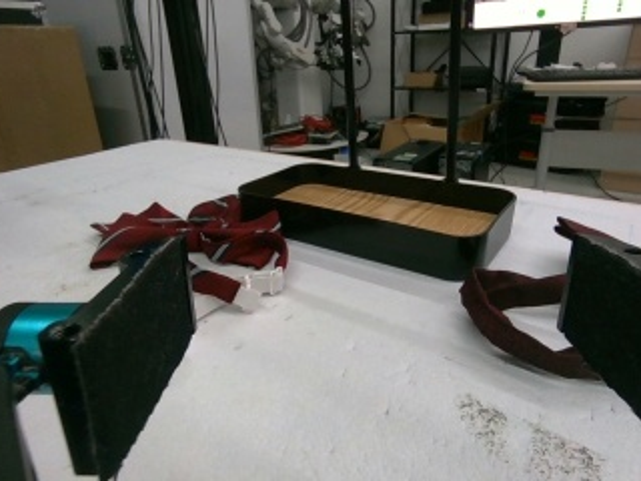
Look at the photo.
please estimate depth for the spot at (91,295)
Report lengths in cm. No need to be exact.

It's 27 centimetres away.

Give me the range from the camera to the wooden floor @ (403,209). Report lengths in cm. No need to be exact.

The wooden floor @ (403,209) sits about 35 centimetres away.

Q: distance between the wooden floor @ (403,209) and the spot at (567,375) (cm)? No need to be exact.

I'd say 19 centimetres.

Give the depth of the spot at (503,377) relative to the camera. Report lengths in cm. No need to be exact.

I'd say 19 centimetres.

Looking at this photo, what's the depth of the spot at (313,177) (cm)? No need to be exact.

Depth: 42 centimetres.

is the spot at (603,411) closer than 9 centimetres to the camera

No.

